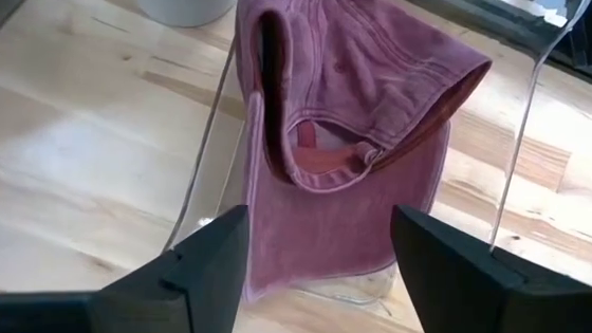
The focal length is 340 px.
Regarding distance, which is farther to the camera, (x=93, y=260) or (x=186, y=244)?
(x=93, y=260)

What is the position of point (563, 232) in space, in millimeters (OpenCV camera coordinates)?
(226, 55, 287)

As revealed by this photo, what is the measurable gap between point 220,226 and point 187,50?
0.211 metres

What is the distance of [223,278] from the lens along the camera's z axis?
0.255 ft

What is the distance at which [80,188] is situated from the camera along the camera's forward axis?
9.87 inches

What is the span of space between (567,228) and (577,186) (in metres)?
0.037

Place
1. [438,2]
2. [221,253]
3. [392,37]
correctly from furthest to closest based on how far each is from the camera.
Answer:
1. [438,2]
2. [392,37]
3. [221,253]

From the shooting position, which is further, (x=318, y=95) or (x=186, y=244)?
(x=318, y=95)

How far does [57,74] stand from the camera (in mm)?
250

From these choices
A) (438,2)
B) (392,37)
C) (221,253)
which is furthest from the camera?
(438,2)

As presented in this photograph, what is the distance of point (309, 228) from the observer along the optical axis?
0.239 m

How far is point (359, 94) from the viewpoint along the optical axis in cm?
24.7

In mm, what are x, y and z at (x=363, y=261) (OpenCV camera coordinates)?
(49, 69, 250)

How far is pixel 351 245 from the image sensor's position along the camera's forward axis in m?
0.248

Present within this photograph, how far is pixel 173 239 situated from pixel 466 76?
0.234 metres

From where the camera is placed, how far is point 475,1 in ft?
0.901

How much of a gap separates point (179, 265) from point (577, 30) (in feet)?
1.097

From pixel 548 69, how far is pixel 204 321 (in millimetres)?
340

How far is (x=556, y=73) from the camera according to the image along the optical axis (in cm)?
28.8

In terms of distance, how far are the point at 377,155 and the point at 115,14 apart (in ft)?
0.728

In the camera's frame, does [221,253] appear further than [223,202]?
No

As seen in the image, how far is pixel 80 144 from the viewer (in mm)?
251

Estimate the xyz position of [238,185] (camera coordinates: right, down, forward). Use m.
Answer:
(-0.044, 0.014, 0.261)
